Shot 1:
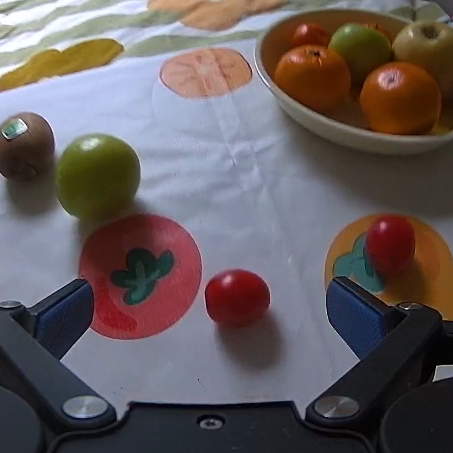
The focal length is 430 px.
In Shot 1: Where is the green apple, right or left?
left
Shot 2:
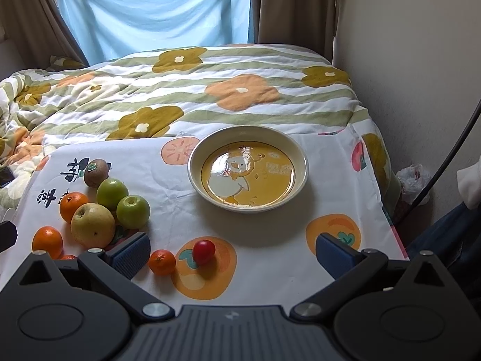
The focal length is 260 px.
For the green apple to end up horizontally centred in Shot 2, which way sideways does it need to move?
right
